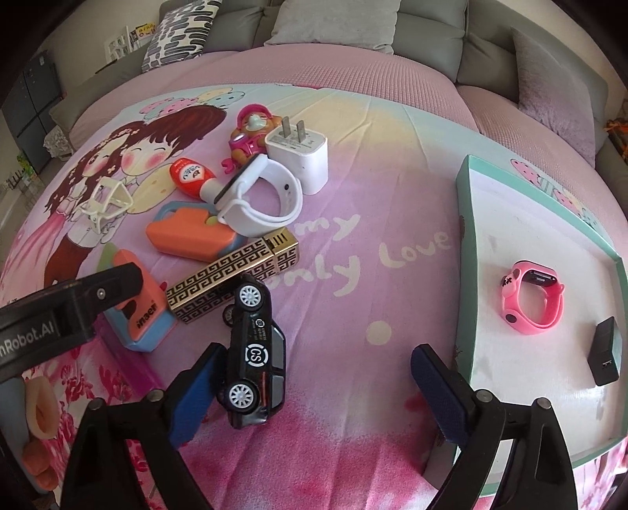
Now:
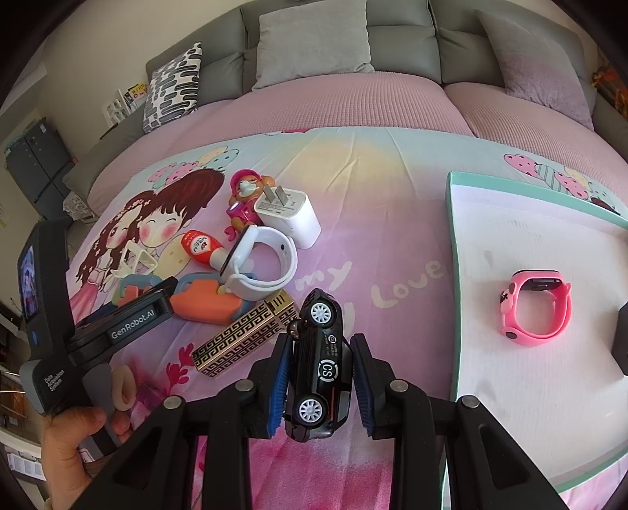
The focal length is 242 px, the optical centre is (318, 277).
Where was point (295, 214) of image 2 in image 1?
[312, 153]
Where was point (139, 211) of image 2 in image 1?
[124, 140]
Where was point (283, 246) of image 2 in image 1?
[287, 186]
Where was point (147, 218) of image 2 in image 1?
[133, 146]
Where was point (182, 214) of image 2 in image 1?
[173, 144]
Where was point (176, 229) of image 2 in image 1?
[163, 158]
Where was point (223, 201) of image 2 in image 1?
[223, 135]
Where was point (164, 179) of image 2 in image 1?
[157, 111]
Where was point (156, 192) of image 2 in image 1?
[147, 123]
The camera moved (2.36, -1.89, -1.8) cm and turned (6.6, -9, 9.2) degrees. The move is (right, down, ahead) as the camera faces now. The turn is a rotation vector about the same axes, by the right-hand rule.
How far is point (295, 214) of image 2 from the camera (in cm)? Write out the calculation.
In image 1: (312, 153)
Lens distortion: too large to triangulate
Depth by eye ≈ 16.4 cm
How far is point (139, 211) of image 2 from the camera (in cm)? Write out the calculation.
In image 1: (124, 140)
Lens distortion: too large to triangulate
Depth by eye ≈ 29.6 cm
